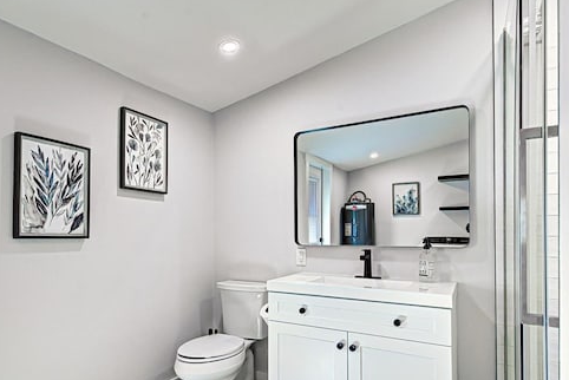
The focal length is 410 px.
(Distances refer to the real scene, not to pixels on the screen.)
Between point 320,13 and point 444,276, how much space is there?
1.63 meters

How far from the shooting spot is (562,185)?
2.19 feet

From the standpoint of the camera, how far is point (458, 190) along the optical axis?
7.98 feet

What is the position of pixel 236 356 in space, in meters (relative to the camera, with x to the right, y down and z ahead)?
(-0.29, 1.02, 2.45)

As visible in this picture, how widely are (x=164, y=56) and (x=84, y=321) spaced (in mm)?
1561

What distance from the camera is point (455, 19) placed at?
249cm

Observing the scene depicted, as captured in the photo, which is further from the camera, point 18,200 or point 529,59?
point 18,200

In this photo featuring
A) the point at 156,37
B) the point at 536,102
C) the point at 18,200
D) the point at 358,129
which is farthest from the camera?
the point at 358,129

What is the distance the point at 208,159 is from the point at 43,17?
1.57 metres

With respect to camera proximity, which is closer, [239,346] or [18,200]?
[18,200]

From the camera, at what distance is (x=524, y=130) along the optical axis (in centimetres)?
133

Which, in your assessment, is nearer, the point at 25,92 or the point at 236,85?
the point at 25,92

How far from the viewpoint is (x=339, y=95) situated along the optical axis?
9.20 ft

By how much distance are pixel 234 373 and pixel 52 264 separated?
4.06 feet

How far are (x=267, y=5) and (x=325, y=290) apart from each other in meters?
1.52

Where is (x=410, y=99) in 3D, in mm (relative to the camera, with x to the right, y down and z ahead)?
(759, -550, 2601)

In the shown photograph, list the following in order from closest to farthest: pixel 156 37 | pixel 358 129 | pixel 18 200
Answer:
pixel 18 200
pixel 156 37
pixel 358 129

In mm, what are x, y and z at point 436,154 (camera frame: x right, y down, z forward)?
(883, -210, 2509)

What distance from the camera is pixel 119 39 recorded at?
6.96 feet

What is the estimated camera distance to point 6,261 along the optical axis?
5.78 ft

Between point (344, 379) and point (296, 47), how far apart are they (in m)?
1.93

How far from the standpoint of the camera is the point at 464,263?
7.85 feet

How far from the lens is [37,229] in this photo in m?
1.89
